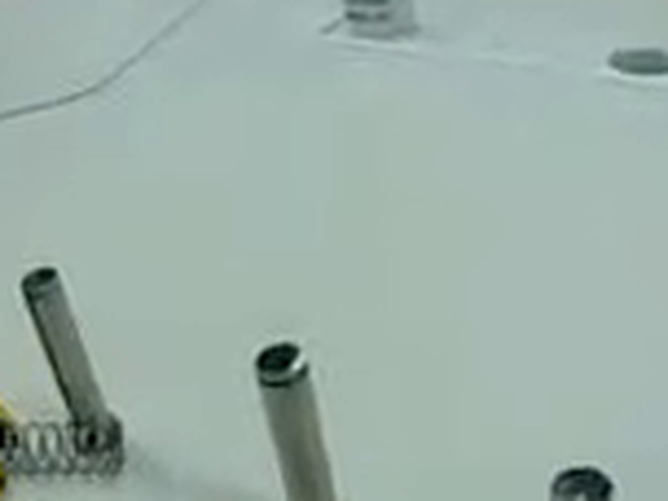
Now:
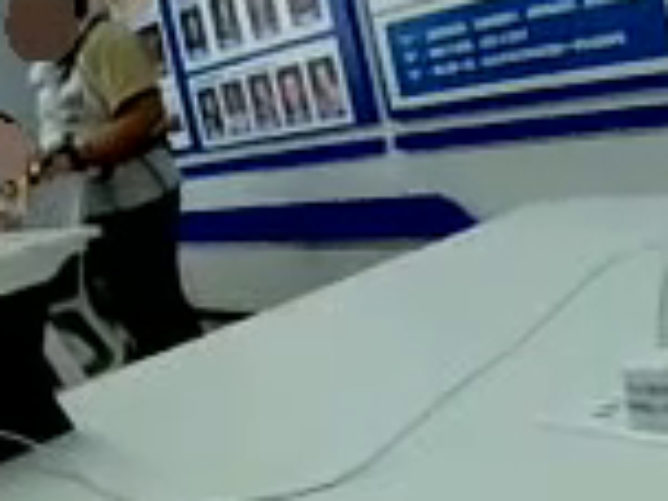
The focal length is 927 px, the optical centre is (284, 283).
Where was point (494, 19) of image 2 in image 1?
out of view
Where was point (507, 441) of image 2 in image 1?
[238, 51]
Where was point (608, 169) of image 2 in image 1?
out of view
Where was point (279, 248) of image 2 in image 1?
out of view
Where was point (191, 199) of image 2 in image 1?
out of view
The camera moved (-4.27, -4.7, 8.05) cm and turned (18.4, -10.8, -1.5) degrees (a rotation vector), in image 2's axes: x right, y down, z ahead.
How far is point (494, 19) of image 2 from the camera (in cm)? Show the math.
In image 1: out of view, so can't triangulate
Depth ~ 258.4 cm
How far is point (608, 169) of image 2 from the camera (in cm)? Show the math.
In image 1: out of view, so can't triangulate
Depth ~ 245.5 cm
